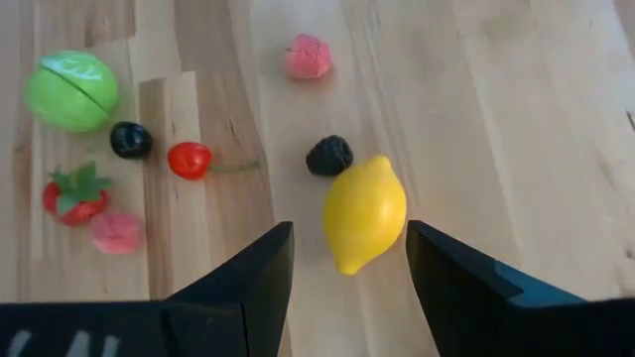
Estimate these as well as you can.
Question: Moving leftward in the image from the small red tomato at 189,154, is the gripper heading away from or toward the yellow toy lemon?
Answer: away from

Question: Which direction, right or left as seen in the image, should the yellow toy lemon be nudged to get it closer to the small red tomato at 189,154?
Answer: left

